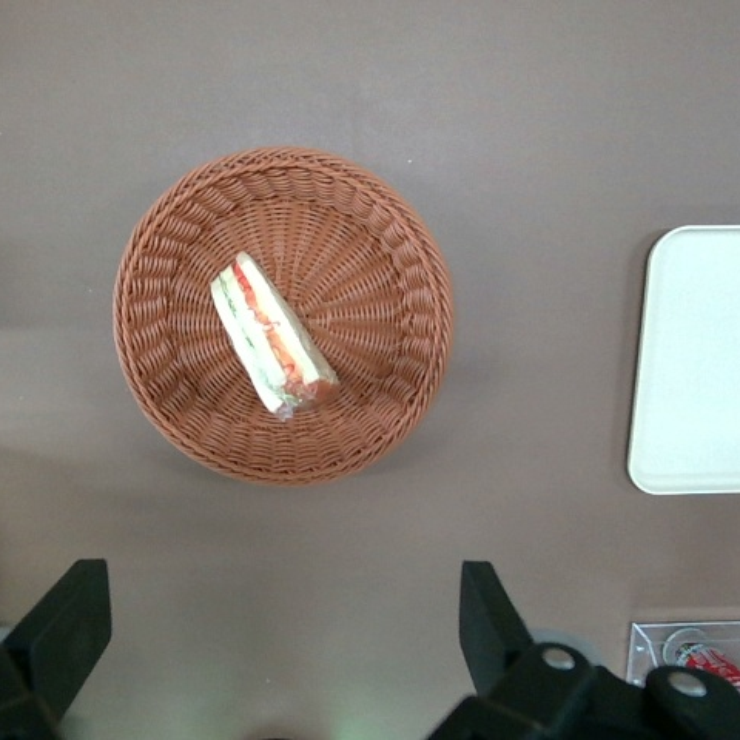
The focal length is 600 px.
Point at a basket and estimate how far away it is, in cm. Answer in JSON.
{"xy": [352, 258], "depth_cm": 54.7}
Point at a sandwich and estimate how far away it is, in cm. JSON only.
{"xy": [290, 373], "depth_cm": 45.6}
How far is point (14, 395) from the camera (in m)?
0.582
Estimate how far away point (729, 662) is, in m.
0.607
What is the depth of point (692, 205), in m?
0.550
